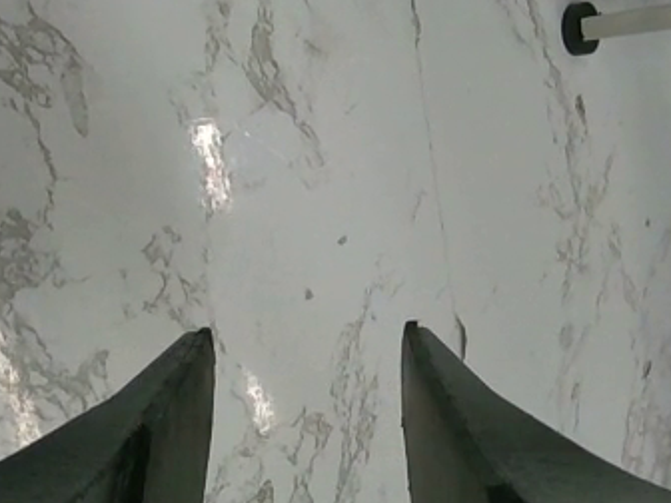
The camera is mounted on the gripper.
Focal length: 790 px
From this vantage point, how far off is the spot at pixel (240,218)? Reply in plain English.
Approximately 23 cm.
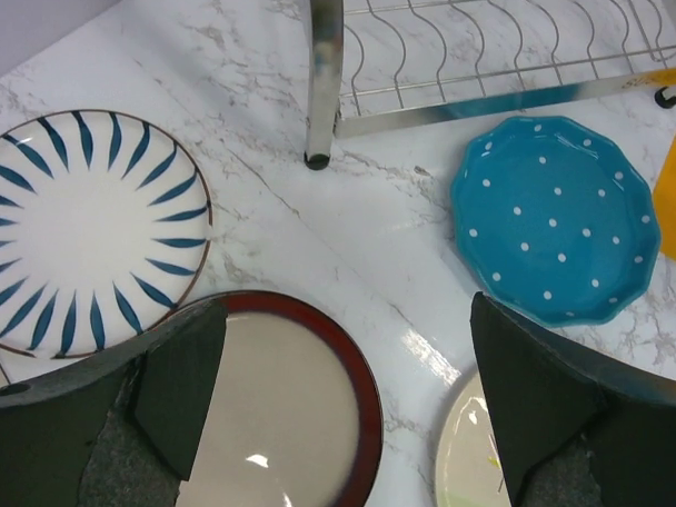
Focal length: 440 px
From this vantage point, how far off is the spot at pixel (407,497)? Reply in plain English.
Approximately 33 cm.
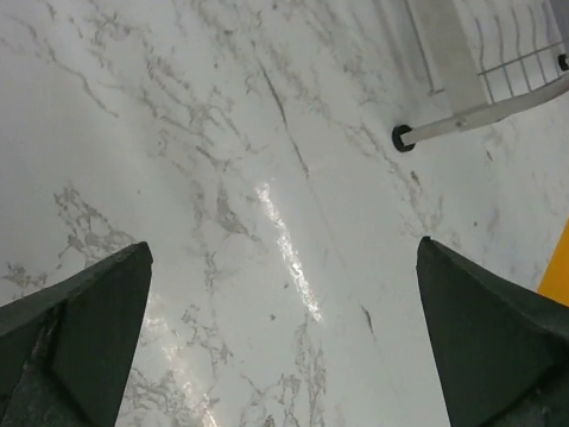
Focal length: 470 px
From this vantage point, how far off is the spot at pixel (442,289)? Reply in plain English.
Approximately 13 cm.
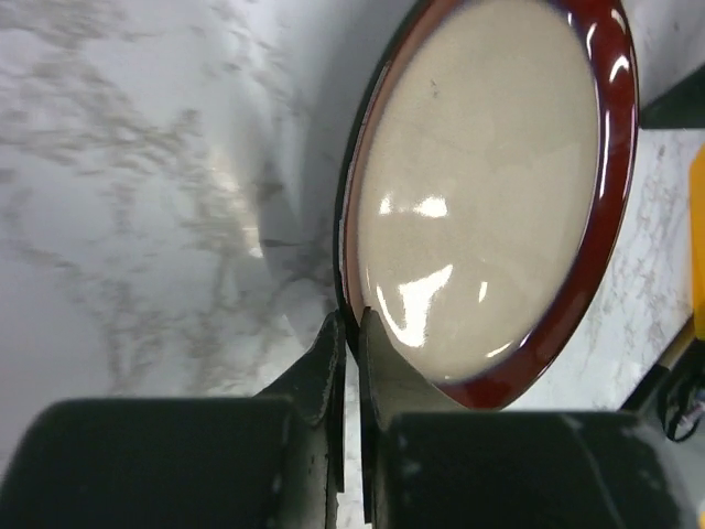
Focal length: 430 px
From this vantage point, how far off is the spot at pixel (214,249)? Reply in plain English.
Approximately 14 cm.
